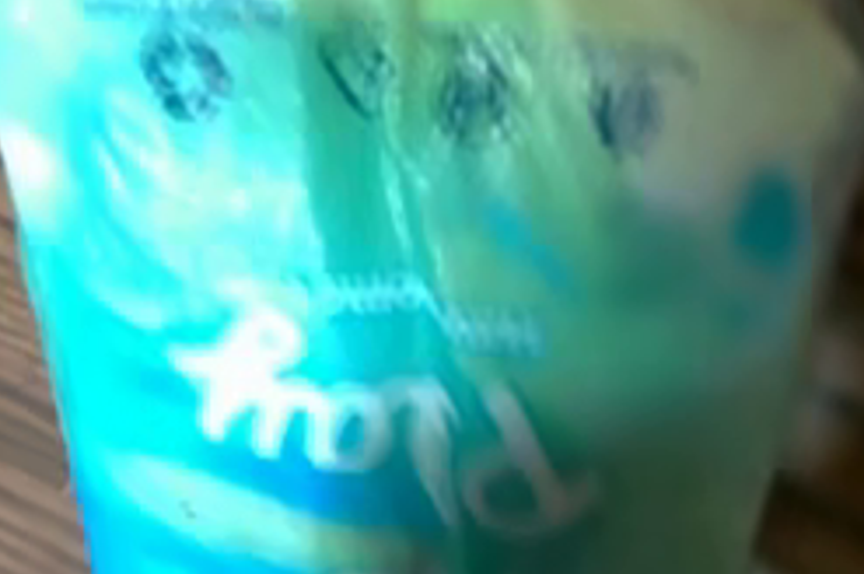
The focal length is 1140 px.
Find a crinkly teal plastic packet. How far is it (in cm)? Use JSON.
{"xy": [435, 92], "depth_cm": 6.8}
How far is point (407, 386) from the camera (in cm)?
7.7
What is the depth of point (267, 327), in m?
0.077
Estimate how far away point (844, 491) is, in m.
0.097
